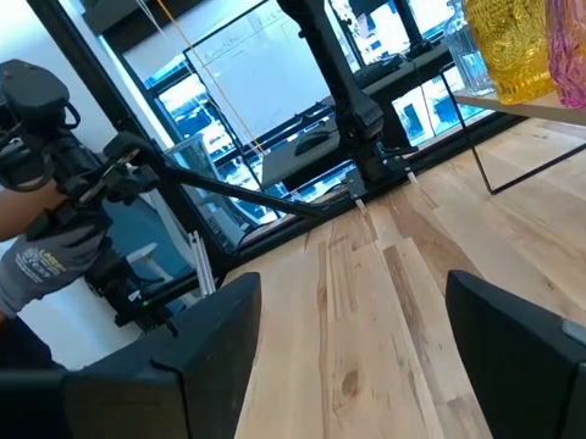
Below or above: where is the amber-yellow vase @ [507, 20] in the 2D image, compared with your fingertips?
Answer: The amber-yellow vase @ [507, 20] appears above the fingertips in the 2D image.
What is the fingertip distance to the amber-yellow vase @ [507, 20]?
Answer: Around 30.1 cm, I'd say.
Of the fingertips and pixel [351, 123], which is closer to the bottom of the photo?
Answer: The fingertips are closer to the bottom edge than pixel [351, 123].
